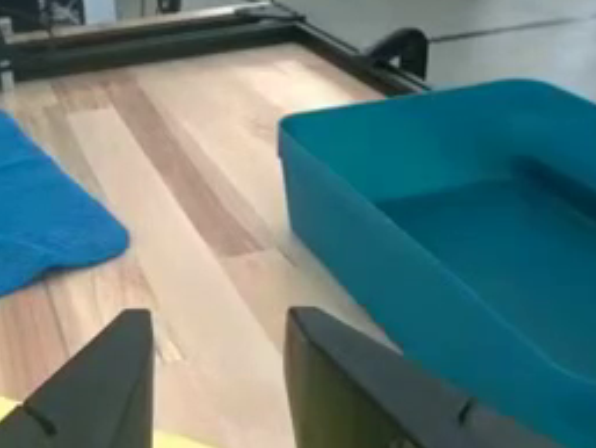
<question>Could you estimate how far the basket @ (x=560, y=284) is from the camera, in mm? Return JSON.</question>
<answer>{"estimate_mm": 444}</answer>
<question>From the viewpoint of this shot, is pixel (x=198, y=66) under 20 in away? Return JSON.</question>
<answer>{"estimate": false}</answer>
